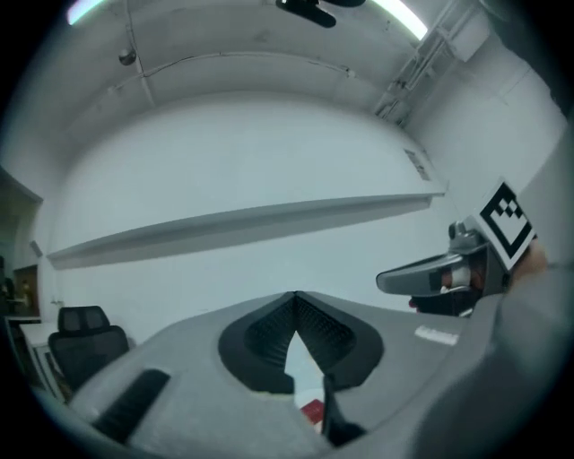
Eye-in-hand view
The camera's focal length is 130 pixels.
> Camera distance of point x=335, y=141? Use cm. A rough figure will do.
Estimated at 106 centimeters.
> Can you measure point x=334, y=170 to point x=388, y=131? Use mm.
1648 millimeters
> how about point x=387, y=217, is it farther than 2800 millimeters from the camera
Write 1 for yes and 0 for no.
0
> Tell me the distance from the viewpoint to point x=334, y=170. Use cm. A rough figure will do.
Roughly 93 centimeters from the viewpoint.
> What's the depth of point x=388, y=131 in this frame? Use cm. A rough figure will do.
It's about 149 centimeters away.
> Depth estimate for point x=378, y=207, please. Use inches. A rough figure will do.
That's 45 inches.
